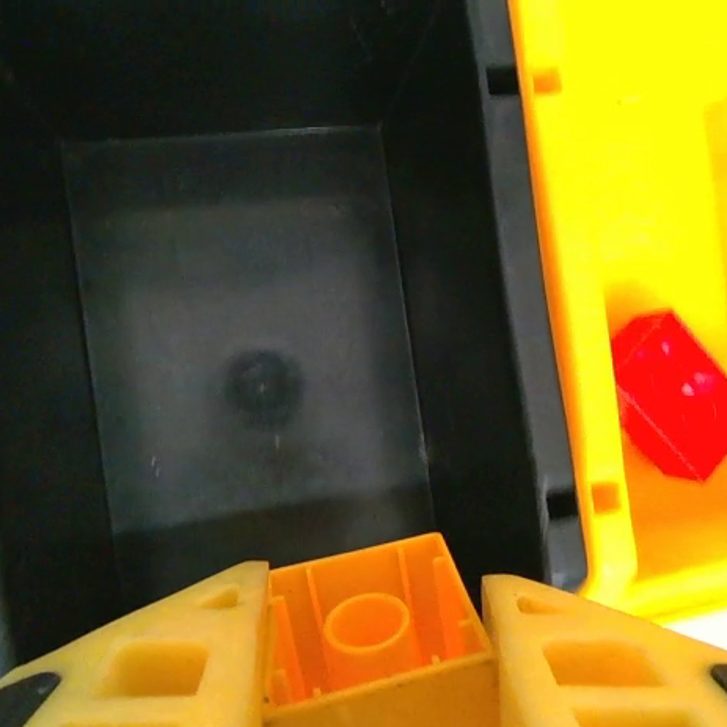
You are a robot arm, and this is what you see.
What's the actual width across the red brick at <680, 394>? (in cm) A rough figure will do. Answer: About 4 cm
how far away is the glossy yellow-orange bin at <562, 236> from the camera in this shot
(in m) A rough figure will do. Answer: About 0.13 m
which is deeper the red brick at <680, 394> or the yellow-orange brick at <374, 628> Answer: The red brick
